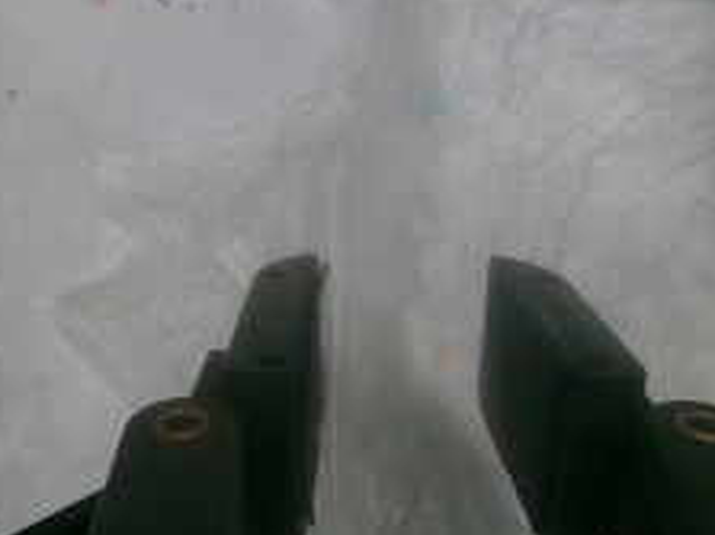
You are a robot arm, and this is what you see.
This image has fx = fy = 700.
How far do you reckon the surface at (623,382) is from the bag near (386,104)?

98 mm

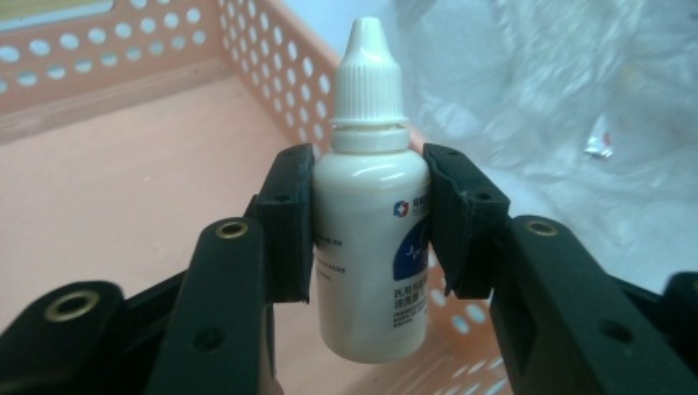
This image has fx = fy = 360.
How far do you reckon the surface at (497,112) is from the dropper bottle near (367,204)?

233 mm

